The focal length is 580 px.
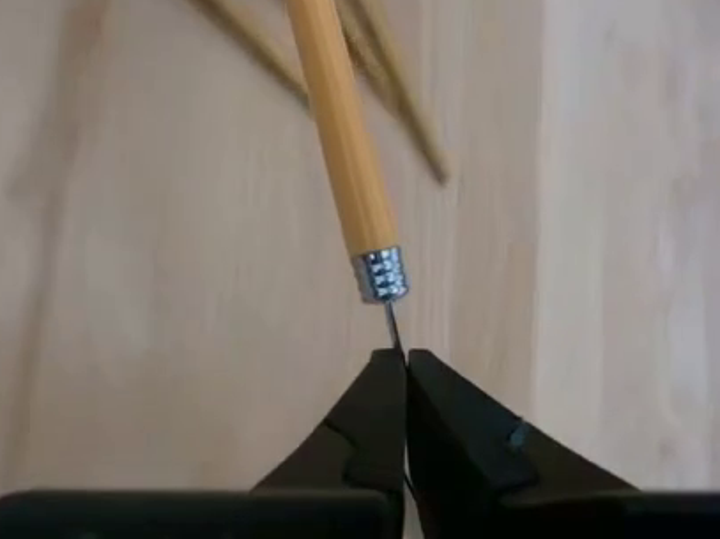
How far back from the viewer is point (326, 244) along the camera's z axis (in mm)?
192

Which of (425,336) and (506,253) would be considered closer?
(425,336)

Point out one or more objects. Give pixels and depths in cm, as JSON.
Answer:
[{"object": "orange-handled spoon", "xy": [340, 121], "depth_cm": 10.3}]

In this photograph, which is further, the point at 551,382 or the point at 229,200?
the point at 551,382

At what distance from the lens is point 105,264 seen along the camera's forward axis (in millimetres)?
153

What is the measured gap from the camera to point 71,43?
0.506ft

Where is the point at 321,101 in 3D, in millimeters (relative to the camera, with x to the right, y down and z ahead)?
(-7, -31, 104)

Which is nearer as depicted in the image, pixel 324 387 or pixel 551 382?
pixel 324 387

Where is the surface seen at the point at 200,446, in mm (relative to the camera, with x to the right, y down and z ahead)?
(-45, 50, 161)

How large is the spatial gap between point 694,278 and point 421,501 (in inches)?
11.53

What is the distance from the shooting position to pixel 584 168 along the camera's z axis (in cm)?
27.6

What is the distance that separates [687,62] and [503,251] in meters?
0.208

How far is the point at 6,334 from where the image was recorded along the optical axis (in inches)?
5.42

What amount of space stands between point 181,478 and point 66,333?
51 mm

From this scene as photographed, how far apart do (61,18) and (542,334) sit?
8.19 inches

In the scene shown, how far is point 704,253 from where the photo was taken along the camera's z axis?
32.9 cm

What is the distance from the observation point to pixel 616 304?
0.277 metres

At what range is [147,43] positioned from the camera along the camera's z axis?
16.6 cm
